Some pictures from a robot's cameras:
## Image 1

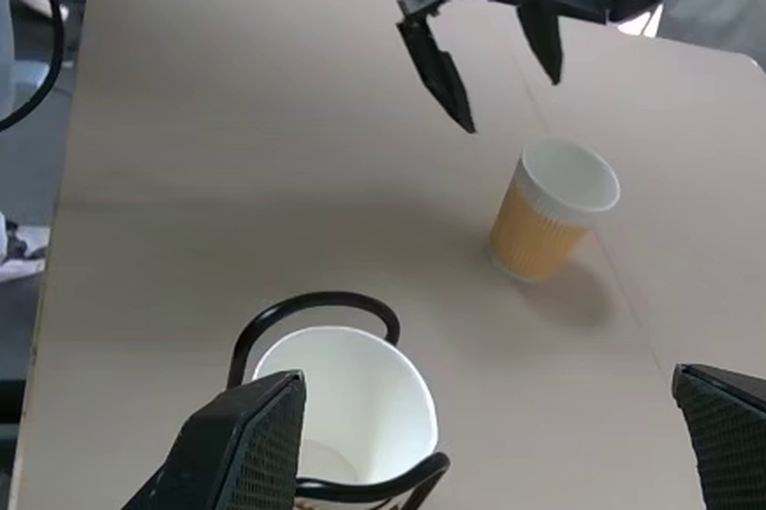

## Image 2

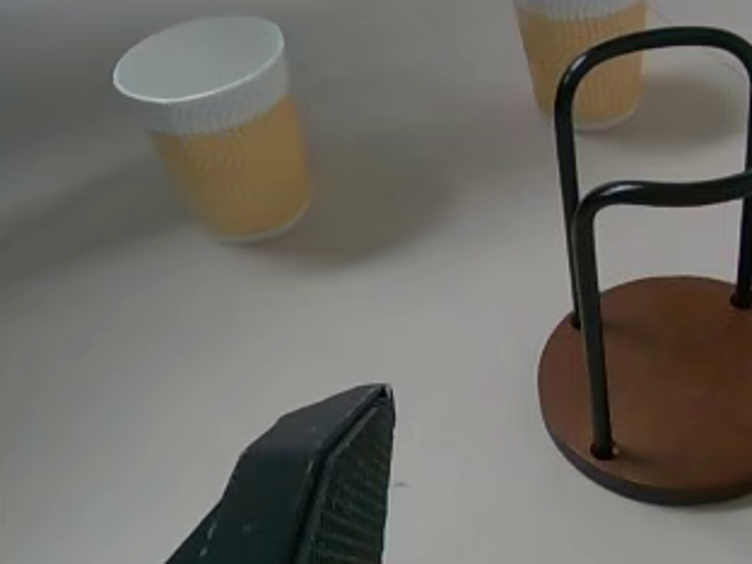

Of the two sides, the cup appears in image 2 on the left.
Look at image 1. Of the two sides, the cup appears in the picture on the right.
